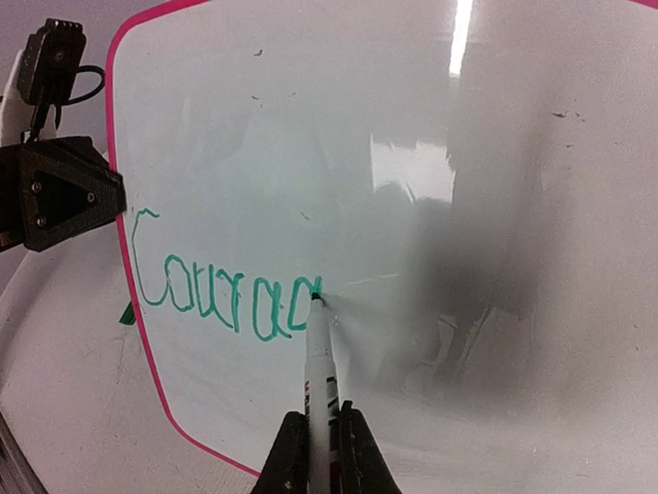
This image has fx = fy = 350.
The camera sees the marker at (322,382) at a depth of 4.0 in.
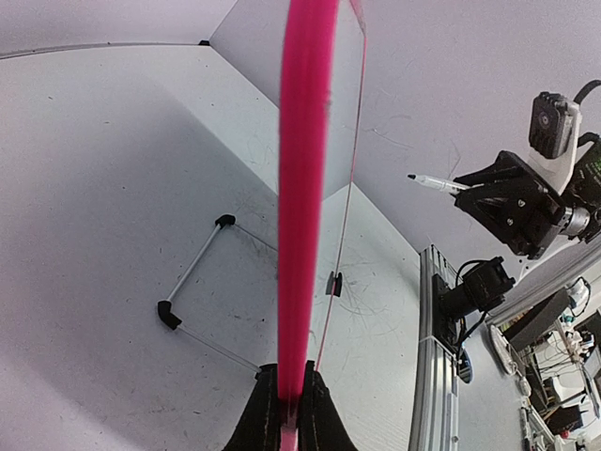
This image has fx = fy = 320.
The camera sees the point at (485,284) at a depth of 19.5 in.
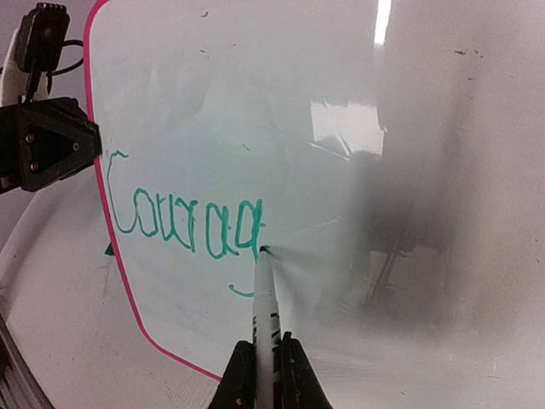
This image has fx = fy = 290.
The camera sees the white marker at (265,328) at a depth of 3.8 in.
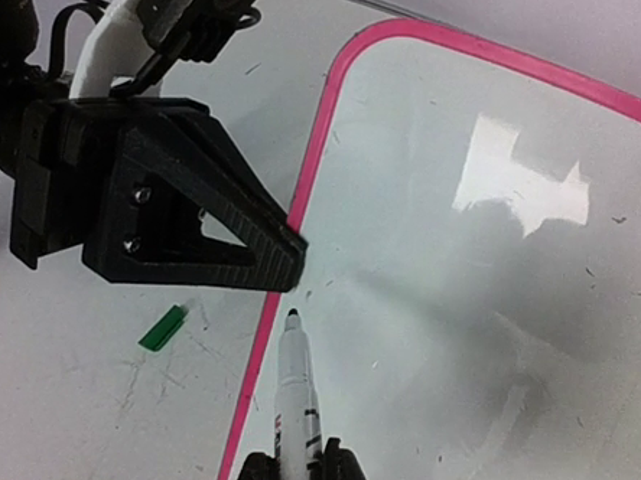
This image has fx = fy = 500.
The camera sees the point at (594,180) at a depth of 4.7 in.
